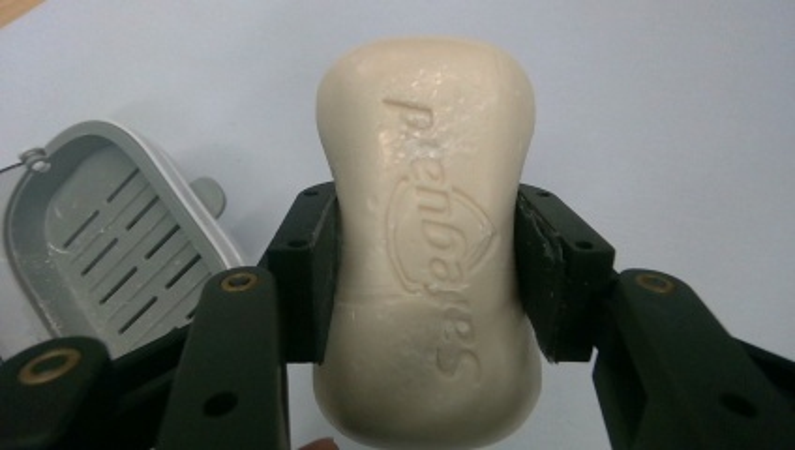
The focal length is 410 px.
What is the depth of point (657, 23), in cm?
23.1
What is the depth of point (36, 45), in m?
0.230
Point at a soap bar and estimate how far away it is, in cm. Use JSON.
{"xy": [428, 372], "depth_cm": 8.8}
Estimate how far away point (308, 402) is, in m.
0.195
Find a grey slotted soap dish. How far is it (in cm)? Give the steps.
Location: (117, 244)
Edges: (20, 279), (213, 183)
Apparent span = √((213 - 20)² + (279 - 183)²) = 216 px
Physical span ≈ 9.4 cm
Distance = focal length × physical span / apparent span = 410 × 9.4 / 216 = 17.8 cm
